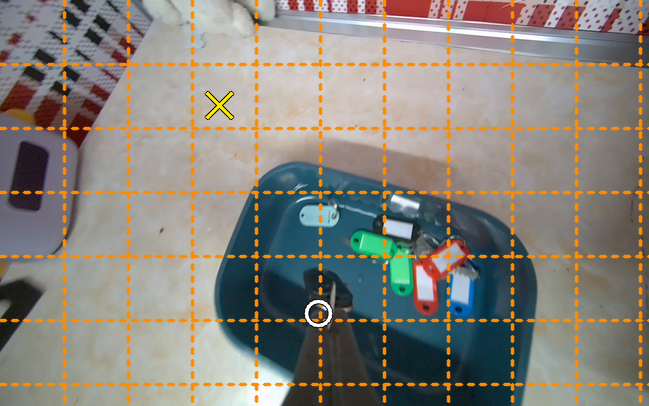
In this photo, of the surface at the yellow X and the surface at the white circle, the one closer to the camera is the surface at the white circle.
